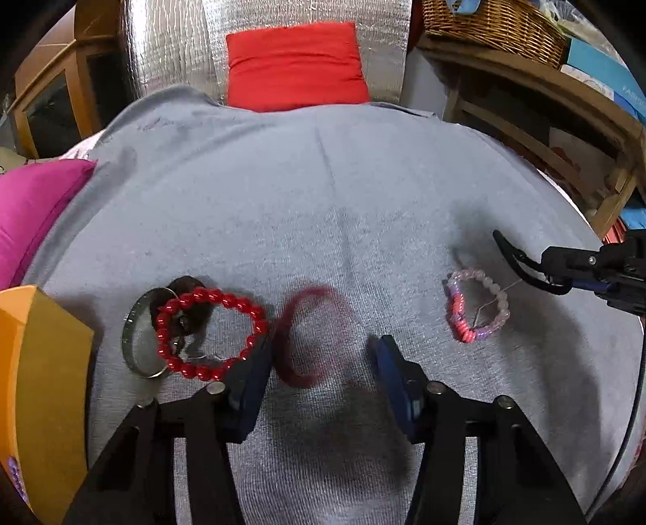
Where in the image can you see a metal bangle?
[139, 343]

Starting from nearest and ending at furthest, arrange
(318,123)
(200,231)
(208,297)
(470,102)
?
(208,297)
(200,231)
(318,123)
(470,102)

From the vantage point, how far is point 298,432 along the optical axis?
99 mm

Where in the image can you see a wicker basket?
[496,24]

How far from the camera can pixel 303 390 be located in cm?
11.1

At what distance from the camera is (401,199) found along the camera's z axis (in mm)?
207

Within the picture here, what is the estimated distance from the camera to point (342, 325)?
0.434 feet

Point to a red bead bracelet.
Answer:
[210,332]

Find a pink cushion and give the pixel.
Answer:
[28,210]

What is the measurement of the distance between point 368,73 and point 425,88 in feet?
0.862

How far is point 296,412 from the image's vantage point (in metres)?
0.105

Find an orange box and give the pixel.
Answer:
(36, 383)

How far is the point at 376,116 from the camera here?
0.401 metres

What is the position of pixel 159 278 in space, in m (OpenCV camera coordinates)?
(-0.122, 0.001, 0.157)

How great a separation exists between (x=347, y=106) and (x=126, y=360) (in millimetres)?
574

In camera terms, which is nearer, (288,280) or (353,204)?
(288,280)

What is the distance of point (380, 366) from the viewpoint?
4.16 inches

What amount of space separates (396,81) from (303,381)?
0.972 m

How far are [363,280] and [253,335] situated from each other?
0.072 m

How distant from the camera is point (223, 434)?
0.060 meters

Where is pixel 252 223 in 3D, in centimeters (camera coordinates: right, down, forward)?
(-5.4, -4.2, 18.5)

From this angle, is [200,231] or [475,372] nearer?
[475,372]

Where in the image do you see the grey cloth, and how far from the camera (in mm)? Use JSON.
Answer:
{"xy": [323, 201], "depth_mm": 201}
